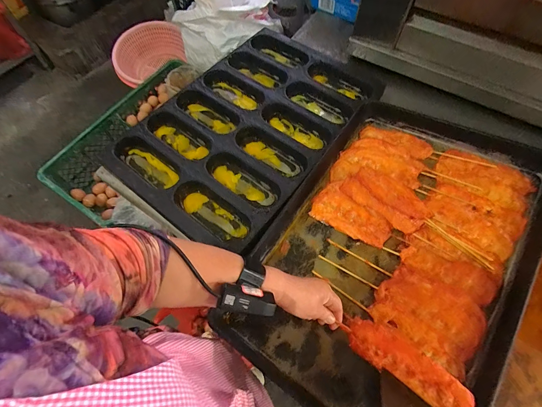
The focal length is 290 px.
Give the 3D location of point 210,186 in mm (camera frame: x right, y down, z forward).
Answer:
(-125, -35, 605)

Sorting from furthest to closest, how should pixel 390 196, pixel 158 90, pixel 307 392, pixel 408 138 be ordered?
pixel 158 90 > pixel 408 138 > pixel 390 196 > pixel 307 392

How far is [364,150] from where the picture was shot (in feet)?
2.168

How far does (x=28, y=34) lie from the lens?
1.638 metres

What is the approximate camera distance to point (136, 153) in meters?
0.686

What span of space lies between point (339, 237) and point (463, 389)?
28.8cm

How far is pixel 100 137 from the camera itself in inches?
39.53

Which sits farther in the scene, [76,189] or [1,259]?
[76,189]

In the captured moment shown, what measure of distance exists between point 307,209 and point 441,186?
0.272m

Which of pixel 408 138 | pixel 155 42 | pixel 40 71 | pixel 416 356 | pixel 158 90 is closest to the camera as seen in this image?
pixel 416 356

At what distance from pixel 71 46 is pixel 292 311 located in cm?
192.6

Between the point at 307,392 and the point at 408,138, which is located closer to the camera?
the point at 307,392

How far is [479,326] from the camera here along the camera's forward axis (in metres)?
0.453

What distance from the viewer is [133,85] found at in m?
1.216

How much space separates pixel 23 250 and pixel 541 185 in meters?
0.768

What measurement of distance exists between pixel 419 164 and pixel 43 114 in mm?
2071

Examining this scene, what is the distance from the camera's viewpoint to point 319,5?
39.13 inches

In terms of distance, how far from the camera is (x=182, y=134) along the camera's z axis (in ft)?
2.358

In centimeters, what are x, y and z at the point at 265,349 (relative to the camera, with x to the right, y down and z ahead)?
(-0.9, 24.9, 49.5)

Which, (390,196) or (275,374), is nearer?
(275,374)

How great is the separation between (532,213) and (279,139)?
1.698ft

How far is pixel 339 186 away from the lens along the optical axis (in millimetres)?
613

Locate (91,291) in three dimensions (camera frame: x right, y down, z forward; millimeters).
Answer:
(-143, 70, 231)
